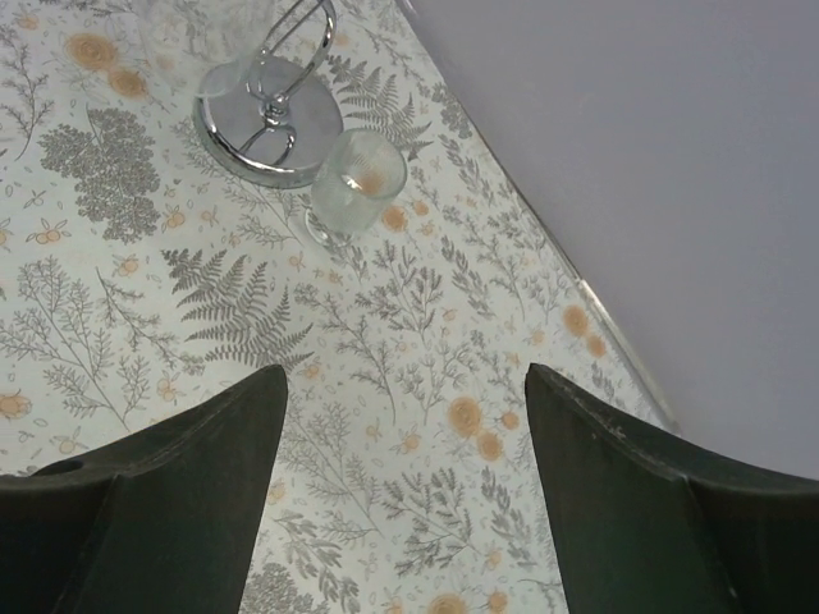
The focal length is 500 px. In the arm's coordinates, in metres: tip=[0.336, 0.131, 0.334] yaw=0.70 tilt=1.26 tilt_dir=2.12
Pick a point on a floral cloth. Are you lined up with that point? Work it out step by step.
Floral cloth: at (160, 275)
Going straight down, the gripper lands at: (246, 455)
Offset right in the image ≈ -0.088 m
Offset up in the image ≈ 0.145 m
Image right, in the arm's axes = (cos(yaw), sin(yaw)) = (cos(0.70), sin(0.70)) = (0.765, 0.644)
Image up, in the arm's axes = (-sin(yaw), cos(yaw)) = (-0.644, 0.765)
Move = offset right × image right + offset up × image up = -0.088 × (0.765, 0.644) + 0.145 × (-0.644, 0.765) = (-0.161, 0.054) m
Goal = tip + move = (0.336, 0.131) + (-0.161, 0.054) = (0.175, 0.185) m
Length of the move = √((-0.161)² + 0.054²) = 0.170 m
Lined up (within 0.02 m)? 0.170 ≥ 0.02, so no
